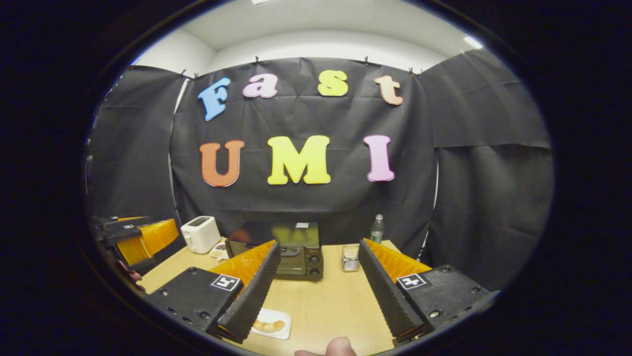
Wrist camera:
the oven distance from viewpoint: 471 mm
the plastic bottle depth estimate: 657 mm
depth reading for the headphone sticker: No headphone sticker visible
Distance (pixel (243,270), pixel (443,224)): 1075 mm
